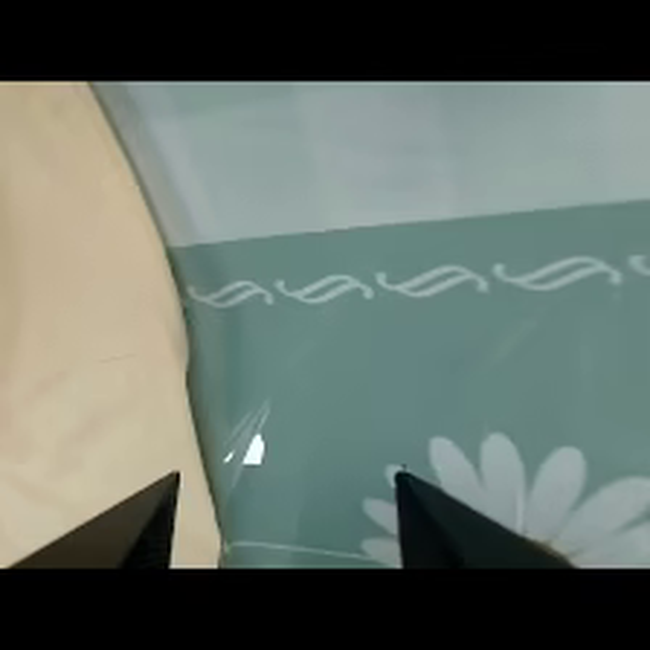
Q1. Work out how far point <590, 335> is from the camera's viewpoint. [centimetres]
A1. It's about 21.0 cm away.

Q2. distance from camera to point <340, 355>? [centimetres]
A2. That's 24.6 cm.

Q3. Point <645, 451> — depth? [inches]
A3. Somewhere near 8.7 in.

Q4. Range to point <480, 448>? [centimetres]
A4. Maybe 24.4 cm.

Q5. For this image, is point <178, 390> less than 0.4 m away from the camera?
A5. Yes

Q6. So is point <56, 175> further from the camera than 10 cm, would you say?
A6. Yes

